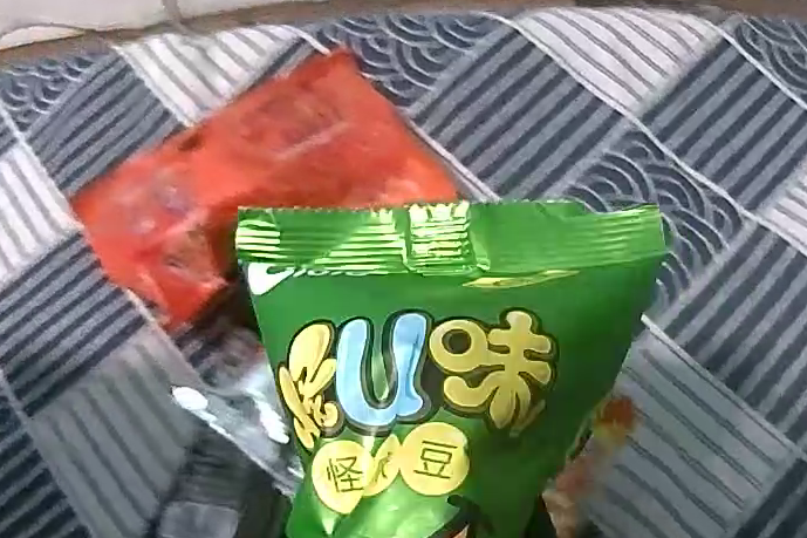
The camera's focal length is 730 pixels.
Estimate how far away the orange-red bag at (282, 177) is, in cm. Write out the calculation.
True size ≈ 14.6 cm
Endpoints: (102, 265), (402, 119)
Apparent size = sqrt((402 - 102)^2 + (265 - 119)^2) = 334 px
Depth = focal length * true size / apparent size = 730 * 14.6 / 334 = 31.9 cm
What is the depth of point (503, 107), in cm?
32.0
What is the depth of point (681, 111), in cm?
30.8
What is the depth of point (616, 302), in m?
0.116
